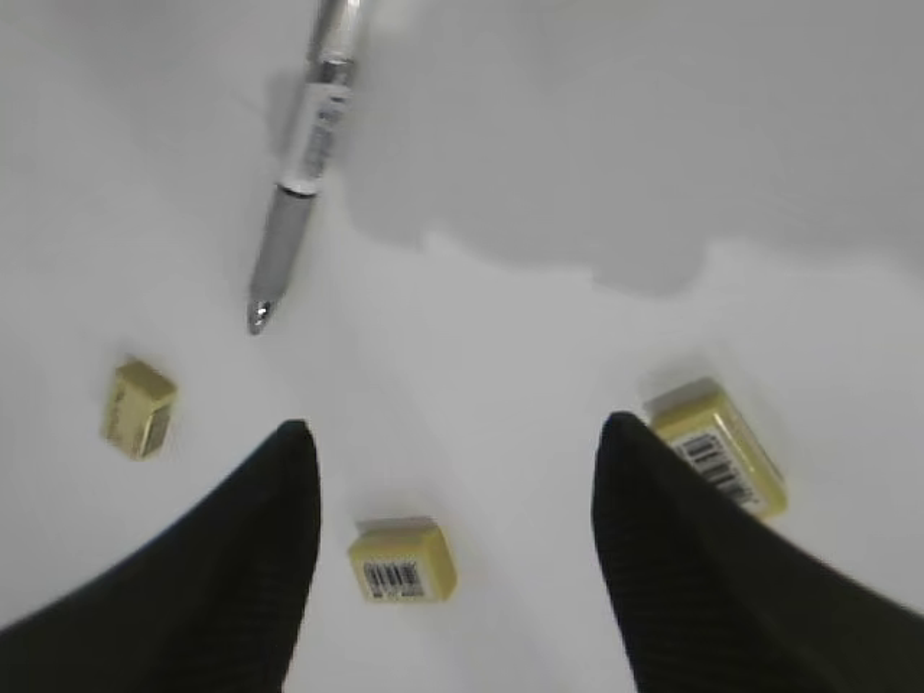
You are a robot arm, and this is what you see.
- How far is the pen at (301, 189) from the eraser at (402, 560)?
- ~12.2 cm
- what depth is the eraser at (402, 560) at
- ~23.1 cm
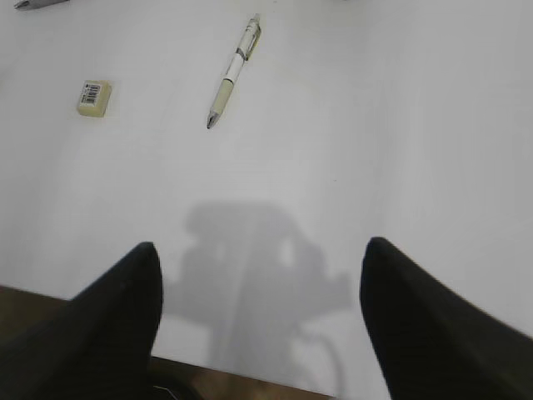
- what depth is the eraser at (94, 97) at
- ~36.7 cm
